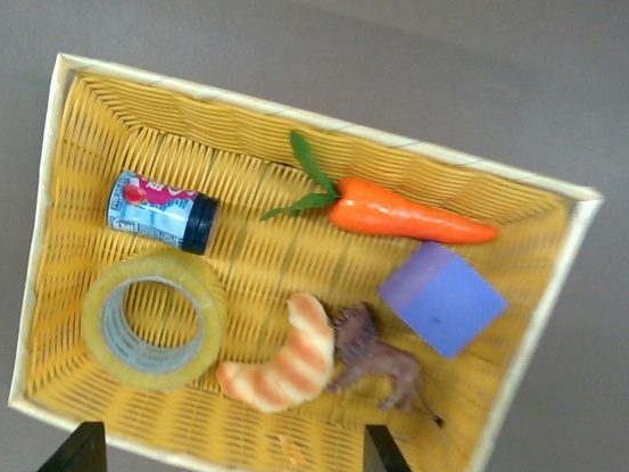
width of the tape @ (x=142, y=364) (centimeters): 11
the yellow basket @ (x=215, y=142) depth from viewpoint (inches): 14
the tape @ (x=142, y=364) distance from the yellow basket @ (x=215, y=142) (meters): 0.19
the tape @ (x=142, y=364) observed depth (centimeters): 36
